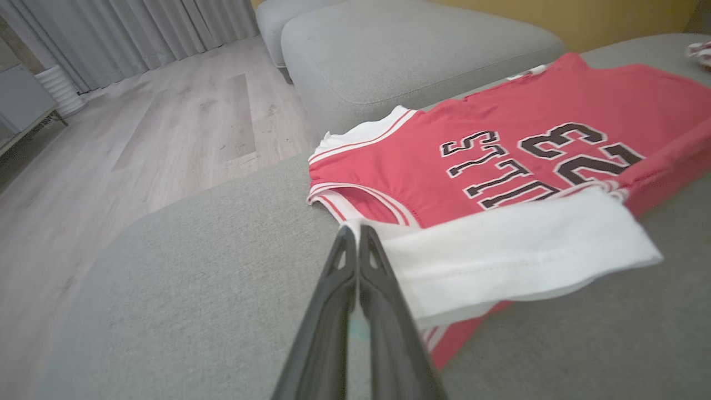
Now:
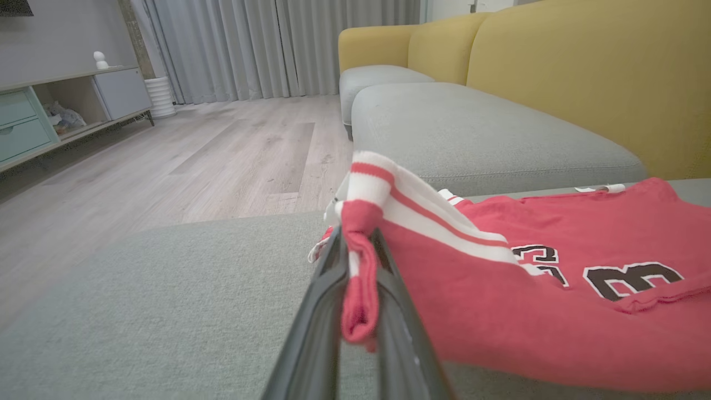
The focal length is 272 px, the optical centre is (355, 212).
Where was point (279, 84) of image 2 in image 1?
[189, 39]
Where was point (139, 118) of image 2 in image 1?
[47, 121]
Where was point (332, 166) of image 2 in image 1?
[280, 116]
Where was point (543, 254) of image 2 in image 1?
[487, 137]
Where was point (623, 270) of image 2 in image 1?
[547, 134]
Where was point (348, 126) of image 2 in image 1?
[282, 69]
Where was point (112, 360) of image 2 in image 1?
[180, 312]
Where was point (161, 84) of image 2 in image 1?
[56, 75]
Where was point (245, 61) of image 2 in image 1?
[140, 21]
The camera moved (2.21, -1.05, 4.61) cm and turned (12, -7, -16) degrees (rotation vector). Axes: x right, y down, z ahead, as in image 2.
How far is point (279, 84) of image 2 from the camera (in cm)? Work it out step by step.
Match in image 1: (189, 39)
Lens distortion: small
Without the rotation = (189, 39) rotated by (-12, 7, 16) degrees = (284, 89)
Parallax in x = 284 - 279 = 5 px, too small to triangulate
Estimated depth ~ 322.4 cm
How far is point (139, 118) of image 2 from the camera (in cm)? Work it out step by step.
Match in image 1: (47, 121)
Lens distortion: too large to triangulate
Estimated depth ~ 254.6 cm
